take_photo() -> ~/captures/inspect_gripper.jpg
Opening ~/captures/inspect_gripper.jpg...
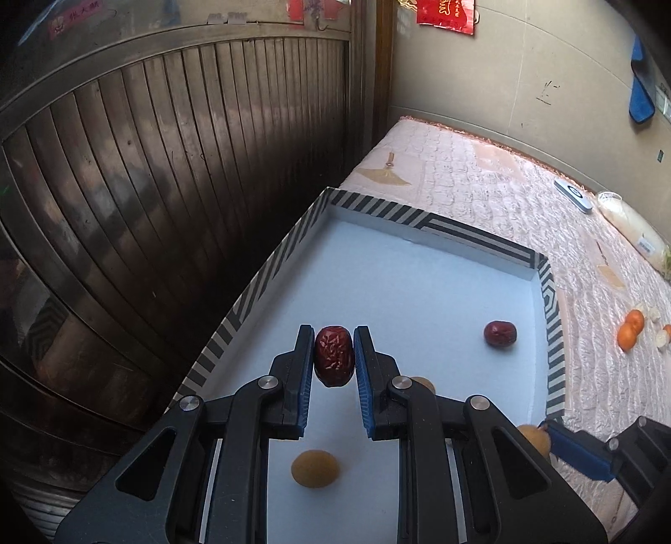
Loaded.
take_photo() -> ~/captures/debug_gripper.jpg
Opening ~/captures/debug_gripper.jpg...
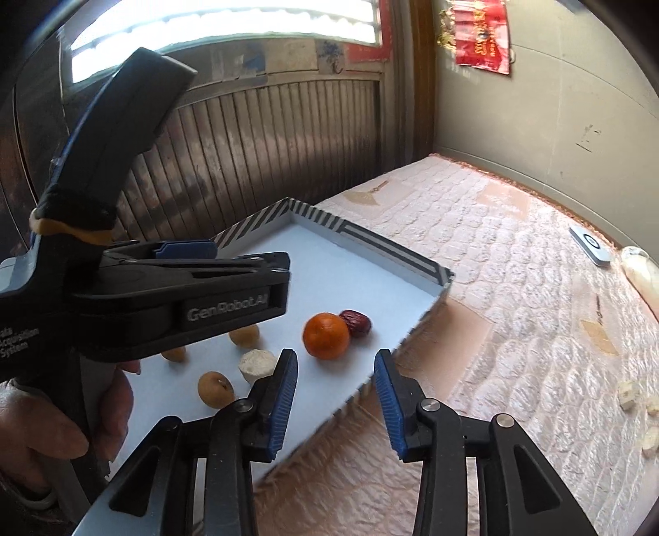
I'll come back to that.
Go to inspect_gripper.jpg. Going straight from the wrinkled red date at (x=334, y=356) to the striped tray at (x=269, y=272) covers 9.2 centimetres.
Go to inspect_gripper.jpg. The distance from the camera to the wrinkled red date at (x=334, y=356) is 10.7 centimetres.
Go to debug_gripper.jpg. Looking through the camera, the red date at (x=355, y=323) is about 19.0 centimetres away.
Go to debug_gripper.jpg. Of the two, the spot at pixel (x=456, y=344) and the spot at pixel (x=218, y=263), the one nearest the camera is the spot at pixel (x=218, y=263).
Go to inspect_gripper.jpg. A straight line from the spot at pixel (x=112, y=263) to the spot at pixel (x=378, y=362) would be 21.8 centimetres long.
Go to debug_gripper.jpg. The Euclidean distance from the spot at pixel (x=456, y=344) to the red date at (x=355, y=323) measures 8.7 centimetres.
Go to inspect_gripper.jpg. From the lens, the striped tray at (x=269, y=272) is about 17.9 centimetres away.
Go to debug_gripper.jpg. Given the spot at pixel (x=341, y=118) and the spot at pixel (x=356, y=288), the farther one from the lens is the spot at pixel (x=341, y=118).
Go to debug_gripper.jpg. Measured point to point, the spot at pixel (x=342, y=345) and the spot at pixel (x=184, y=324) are 12.3 centimetres apart.
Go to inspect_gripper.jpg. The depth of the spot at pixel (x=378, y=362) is 9.2 centimetres.
